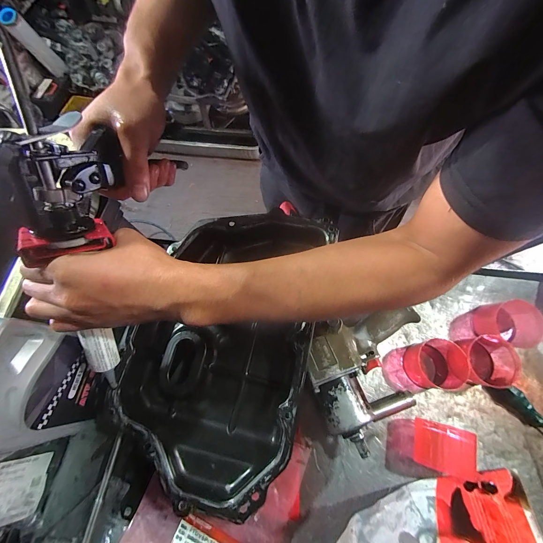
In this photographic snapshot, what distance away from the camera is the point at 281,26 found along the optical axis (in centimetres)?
21.7

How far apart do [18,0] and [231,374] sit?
7.563 ft

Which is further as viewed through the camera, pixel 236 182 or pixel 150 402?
pixel 236 182

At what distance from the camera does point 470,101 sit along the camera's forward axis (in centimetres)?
15.1

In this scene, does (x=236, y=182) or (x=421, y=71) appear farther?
(x=236, y=182)

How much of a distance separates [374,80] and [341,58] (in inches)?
1.18

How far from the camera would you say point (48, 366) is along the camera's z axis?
0.907ft

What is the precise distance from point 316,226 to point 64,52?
7.191 ft

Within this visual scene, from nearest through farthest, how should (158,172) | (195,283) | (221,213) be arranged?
(195,283)
(158,172)
(221,213)

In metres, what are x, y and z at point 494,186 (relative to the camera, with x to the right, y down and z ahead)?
(0.136, -0.052, 0.166)

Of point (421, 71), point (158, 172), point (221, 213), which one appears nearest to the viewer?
point (421, 71)

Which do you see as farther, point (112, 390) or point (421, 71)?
point (112, 390)

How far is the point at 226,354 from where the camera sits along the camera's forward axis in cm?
38.1

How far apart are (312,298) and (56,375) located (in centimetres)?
28.5

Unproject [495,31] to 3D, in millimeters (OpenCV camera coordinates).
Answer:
(102, -110, 124)

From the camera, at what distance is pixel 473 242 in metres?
0.197

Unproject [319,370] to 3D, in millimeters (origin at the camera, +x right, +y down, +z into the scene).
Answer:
(60, 124, 341)

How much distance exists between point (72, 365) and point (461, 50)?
1.405ft

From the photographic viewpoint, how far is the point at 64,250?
22.5cm

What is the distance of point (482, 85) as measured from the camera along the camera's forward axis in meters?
0.141

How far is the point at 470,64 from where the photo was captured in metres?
0.135

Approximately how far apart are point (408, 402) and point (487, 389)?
13.2 centimetres

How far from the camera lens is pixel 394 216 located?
0.536 meters
